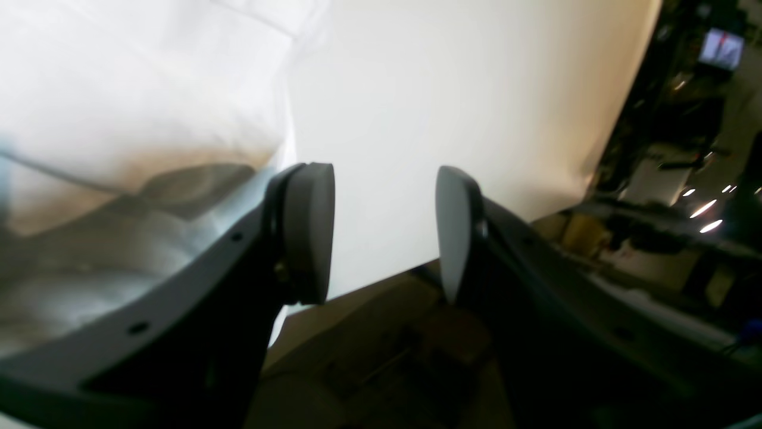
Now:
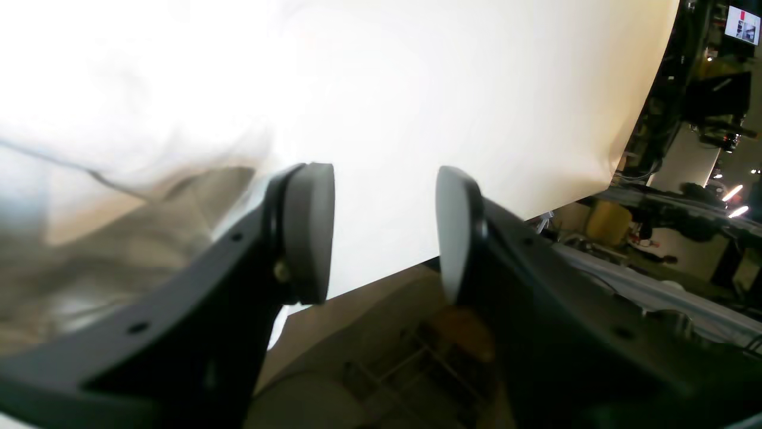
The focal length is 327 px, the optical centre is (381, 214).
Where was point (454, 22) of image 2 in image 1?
[445, 47]
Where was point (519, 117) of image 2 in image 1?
[501, 133]
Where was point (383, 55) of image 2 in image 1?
[382, 76]
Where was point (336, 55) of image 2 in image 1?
[340, 76]
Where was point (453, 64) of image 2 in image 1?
[443, 85]
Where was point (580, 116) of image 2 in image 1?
[557, 133]
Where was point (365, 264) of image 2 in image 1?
[356, 266]
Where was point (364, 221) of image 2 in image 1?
[357, 226]
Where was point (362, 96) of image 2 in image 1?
[361, 113]
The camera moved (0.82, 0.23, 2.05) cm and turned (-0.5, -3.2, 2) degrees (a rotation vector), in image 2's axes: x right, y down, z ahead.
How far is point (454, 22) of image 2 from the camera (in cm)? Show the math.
Same point in image 1: (445, 47)
Lens distortion: small
Without the rotation = (445, 47) rotated by (0.5, 3.2, -2) degrees = (458, 39)
Parallax in y = 39 - 22 = 17 px
Pixels from centre = 39 - 214 = -175 px
Depth = (focal length * move down - pixels from centre * move ahead) / parallax = (327 * 0.23 - (-175) * 2.05) / 17 = (75.21 - (-358.75)) / 17 = 433.96 / 17 = 25.5 cm
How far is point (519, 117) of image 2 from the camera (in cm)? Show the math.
Same point in image 1: (501, 133)
Lens distortion: small
Without the rotation = (501, 133) rotated by (0.5, 3.2, -2) degrees = (519, 124)
Parallax in y = 124 - 117 = 7 px, too small to triangulate
Depth by eye ≈ 39.4 cm
